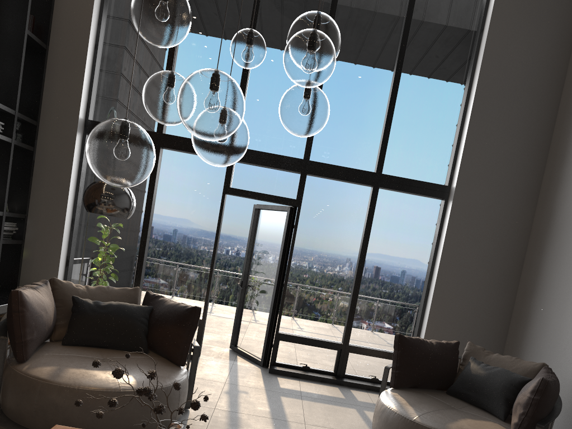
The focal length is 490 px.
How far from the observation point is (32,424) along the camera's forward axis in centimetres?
303

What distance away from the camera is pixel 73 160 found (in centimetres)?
565

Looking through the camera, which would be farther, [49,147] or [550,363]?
[49,147]

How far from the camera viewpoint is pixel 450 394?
14.1ft

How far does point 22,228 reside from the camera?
5.55 meters

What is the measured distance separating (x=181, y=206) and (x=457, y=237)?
127 inches

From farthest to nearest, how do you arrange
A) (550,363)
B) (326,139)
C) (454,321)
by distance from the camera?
1. (326,139)
2. (454,321)
3. (550,363)

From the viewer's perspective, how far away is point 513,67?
5748 mm

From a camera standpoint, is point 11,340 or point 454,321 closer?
point 11,340

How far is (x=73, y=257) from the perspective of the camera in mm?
5839

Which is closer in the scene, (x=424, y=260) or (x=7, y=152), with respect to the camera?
(x=7, y=152)

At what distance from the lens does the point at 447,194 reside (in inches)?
229

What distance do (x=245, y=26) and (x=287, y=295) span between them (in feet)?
10.3

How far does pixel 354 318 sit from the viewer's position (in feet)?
19.1

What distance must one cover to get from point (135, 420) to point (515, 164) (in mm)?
4815

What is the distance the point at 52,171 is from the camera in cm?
563

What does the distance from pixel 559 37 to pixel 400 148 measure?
80.1 inches

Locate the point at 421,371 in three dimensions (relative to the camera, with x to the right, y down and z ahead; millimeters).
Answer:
(1246, 1428, 4334)

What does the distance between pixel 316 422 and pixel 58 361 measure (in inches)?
86.8

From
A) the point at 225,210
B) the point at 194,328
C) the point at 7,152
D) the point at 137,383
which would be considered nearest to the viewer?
the point at 137,383

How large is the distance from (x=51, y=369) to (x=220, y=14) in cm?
442

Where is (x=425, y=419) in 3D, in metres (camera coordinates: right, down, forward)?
(1.07, 1.55, 3.55)

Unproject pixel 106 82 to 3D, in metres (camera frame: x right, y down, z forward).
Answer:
(-2.07, -1.50, 5.97)
